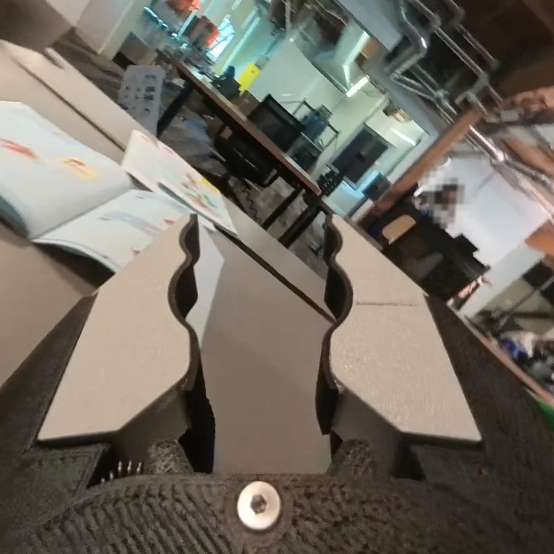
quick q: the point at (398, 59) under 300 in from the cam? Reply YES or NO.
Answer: YES
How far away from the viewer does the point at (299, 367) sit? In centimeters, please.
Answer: 33.5 cm
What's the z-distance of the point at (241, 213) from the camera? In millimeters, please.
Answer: 612 mm
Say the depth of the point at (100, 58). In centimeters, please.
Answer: 428.5 cm
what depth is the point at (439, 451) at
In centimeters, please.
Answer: 6.4 cm
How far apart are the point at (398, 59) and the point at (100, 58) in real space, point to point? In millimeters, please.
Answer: 3846 mm
